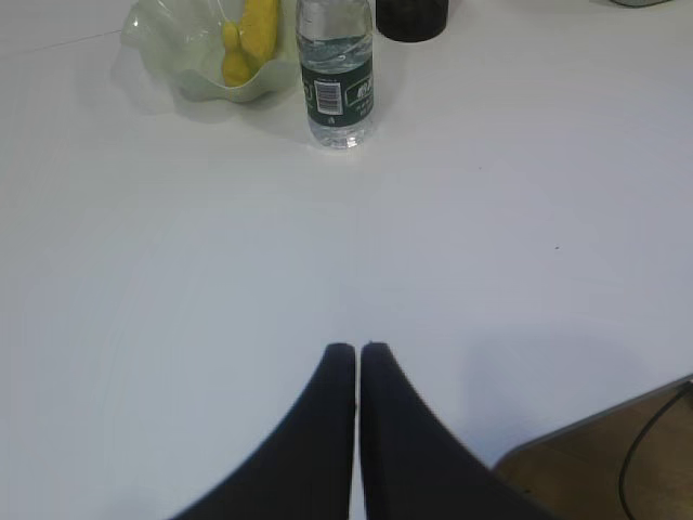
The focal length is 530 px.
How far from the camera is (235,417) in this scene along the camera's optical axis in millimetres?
343

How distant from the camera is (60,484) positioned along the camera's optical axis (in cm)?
32.5

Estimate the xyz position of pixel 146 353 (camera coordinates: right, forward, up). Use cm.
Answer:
(-14.0, 37.4, -7.8)

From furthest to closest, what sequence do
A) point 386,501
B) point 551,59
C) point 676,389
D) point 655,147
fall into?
point 551,59 → point 655,147 → point 676,389 → point 386,501

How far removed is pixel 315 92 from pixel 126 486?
312 millimetres

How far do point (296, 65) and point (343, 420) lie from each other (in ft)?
1.528

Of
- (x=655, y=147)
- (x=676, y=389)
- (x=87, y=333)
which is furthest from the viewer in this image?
(x=655, y=147)

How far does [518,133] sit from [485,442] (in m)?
0.281

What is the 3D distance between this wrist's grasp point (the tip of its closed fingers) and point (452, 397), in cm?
24.2

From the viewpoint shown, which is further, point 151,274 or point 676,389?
point 151,274

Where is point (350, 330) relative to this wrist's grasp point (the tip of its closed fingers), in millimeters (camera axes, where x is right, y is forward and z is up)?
(0, 254, -31)

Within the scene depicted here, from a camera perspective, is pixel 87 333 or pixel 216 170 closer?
pixel 87 333

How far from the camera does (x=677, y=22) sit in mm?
577

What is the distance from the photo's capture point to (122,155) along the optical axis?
497 millimetres

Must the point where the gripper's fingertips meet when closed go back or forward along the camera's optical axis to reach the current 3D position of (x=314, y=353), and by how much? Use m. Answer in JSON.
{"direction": "forward", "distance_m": 0.246}

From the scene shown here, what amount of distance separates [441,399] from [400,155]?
0.731 ft

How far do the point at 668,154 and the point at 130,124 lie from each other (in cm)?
49.2

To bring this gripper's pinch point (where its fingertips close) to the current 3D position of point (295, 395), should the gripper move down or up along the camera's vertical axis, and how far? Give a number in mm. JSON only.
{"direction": "down", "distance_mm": 69}

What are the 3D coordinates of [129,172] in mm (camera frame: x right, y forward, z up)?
(-196, 483, 63)

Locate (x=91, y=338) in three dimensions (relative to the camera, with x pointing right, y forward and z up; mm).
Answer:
(-183, 384, -69)

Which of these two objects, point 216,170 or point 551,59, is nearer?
point 216,170

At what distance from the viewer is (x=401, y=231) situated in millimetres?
425

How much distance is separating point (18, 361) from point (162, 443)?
12.9 centimetres

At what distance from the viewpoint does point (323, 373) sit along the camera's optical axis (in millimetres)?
102

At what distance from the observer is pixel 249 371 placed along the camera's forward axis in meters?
0.362

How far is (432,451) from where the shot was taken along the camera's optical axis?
0.076 metres

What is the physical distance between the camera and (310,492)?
66mm
